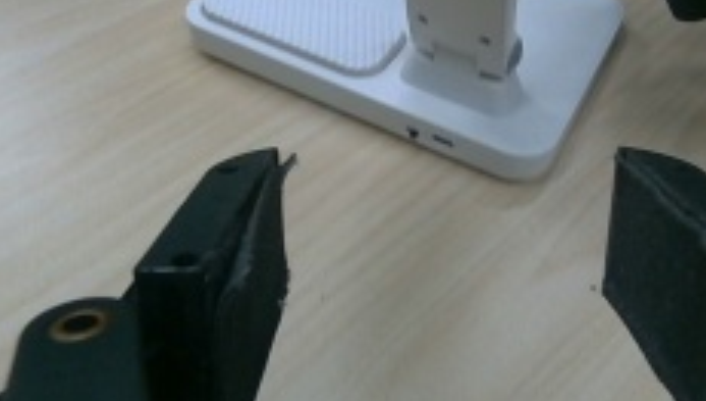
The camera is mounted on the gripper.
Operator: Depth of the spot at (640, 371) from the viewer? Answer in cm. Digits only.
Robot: 20.2
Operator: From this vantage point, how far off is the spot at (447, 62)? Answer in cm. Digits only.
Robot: 25.0
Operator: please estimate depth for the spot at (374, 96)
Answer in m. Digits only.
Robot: 0.258
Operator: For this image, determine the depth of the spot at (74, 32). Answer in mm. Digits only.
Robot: 314
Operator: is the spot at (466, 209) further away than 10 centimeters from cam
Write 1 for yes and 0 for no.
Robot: 1
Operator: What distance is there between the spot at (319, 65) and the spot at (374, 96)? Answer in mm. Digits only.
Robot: 28
